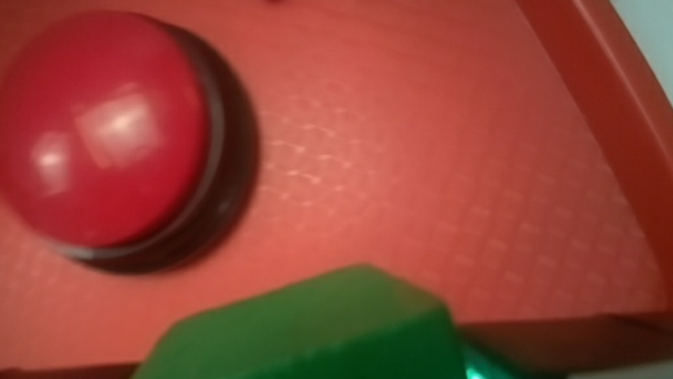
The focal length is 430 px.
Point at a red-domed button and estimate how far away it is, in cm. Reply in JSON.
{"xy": [100, 117], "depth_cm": 11.3}
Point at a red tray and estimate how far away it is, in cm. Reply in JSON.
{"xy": [474, 137], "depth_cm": 14.1}
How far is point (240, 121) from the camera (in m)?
0.143
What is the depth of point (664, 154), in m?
0.116
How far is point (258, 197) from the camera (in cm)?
15.0
